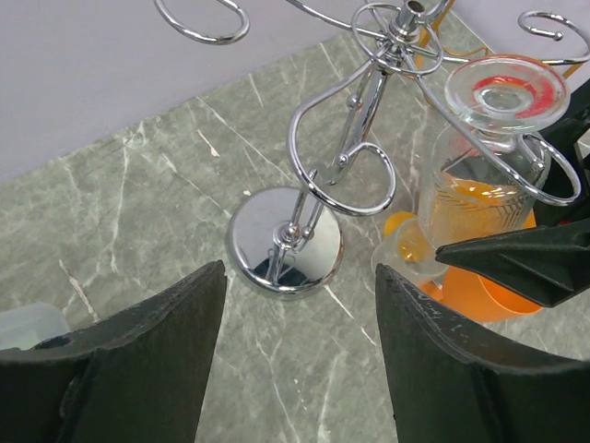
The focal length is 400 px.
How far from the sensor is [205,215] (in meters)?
0.500

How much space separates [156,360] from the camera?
0.085 m

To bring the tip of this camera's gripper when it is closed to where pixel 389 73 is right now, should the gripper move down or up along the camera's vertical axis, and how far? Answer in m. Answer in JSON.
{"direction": "up", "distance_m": 0.105}

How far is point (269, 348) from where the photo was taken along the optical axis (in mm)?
449

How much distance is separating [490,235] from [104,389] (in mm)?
224

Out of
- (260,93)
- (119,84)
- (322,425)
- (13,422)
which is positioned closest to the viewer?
(13,422)

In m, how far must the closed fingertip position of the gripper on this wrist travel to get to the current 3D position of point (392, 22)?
0.151

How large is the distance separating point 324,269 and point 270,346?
4.36 inches

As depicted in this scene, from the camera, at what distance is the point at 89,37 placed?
0.406 meters

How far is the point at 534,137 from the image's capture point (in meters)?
0.208

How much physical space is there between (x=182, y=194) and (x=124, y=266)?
4.36 inches

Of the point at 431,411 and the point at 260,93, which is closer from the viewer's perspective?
the point at 431,411

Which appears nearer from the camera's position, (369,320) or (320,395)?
(320,395)

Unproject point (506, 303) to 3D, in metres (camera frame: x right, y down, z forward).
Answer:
(0.197, 0.076, 0.359)

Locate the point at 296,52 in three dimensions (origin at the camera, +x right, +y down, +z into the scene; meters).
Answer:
(0.003, -0.275, 0.649)

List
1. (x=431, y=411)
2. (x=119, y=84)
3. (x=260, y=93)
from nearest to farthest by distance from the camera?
(x=431, y=411)
(x=119, y=84)
(x=260, y=93)

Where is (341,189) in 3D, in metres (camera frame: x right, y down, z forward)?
(0.066, -0.045, 0.558)

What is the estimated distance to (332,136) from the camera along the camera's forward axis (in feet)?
1.953

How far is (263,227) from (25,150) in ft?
0.913

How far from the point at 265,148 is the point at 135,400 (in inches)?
19.77

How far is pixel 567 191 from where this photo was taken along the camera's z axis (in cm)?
25.0

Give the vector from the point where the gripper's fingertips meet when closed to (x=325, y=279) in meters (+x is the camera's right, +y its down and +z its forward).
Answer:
(0.036, 0.052, 0.333)

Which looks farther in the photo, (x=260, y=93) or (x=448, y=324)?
(x=260, y=93)

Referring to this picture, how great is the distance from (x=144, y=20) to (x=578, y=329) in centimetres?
68.9

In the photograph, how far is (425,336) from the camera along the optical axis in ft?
0.261

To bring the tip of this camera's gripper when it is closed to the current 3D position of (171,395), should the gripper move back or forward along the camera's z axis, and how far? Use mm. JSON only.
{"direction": "back", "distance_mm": 55}

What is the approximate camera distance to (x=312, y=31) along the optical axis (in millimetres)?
642
